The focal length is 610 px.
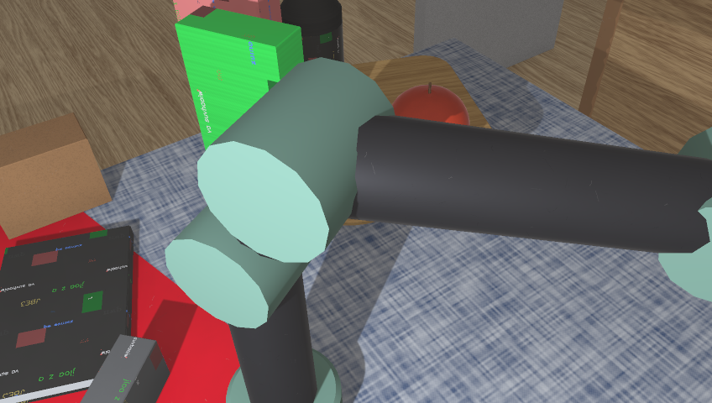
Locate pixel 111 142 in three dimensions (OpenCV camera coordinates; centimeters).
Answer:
(-71.8, -17.4, 179.3)

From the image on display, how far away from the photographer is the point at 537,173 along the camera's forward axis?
27.9cm

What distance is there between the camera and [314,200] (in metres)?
0.245

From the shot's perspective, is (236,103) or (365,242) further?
(365,242)

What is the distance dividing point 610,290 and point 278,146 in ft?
1.430

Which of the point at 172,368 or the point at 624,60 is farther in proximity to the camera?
the point at 624,60

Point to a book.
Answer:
(62,311)

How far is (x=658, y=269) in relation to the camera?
588mm

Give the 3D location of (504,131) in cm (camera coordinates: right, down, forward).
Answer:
(7.2, -3.4, 29.7)

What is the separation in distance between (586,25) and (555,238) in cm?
218.8

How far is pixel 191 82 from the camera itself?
1.651ft

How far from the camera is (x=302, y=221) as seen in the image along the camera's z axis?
25.8 cm

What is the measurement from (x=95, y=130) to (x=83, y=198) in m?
1.296

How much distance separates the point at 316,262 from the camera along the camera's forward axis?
23.84 inches

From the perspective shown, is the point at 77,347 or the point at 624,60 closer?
the point at 77,347

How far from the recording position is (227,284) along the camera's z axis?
0.322m

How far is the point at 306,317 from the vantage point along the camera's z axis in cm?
39.9

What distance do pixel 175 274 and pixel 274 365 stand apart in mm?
97
